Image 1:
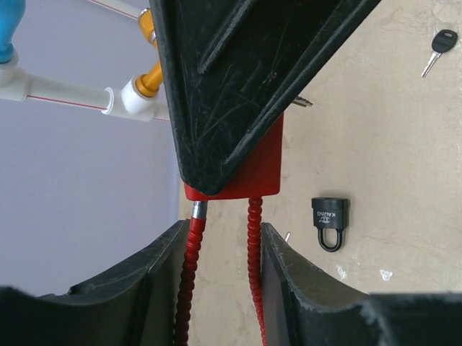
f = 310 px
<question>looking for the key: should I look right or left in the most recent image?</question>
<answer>Right.</answer>
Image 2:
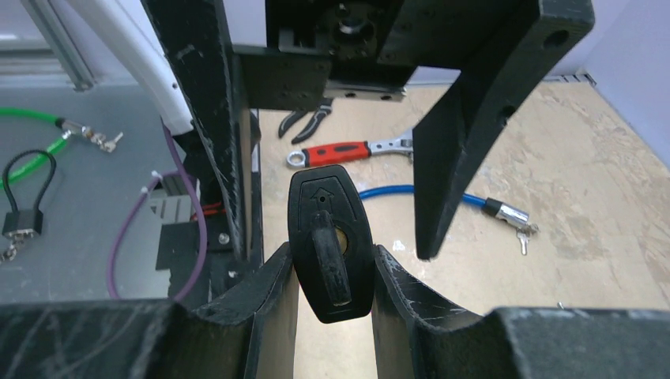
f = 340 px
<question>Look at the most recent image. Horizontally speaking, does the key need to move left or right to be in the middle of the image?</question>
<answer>Left.</answer>
